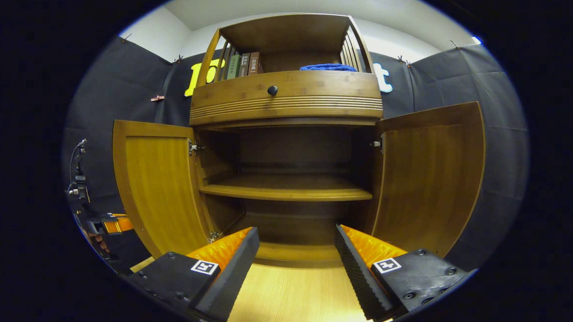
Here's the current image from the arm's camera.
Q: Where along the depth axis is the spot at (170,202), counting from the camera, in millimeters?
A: 327
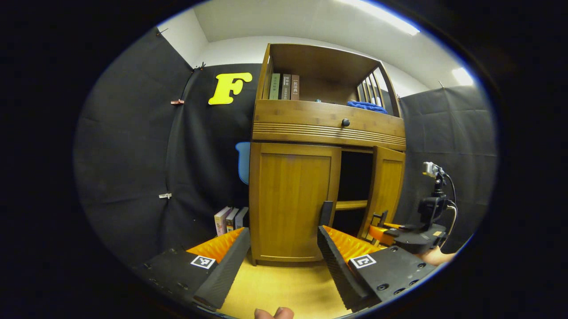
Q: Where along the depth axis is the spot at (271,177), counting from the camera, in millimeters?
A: 423
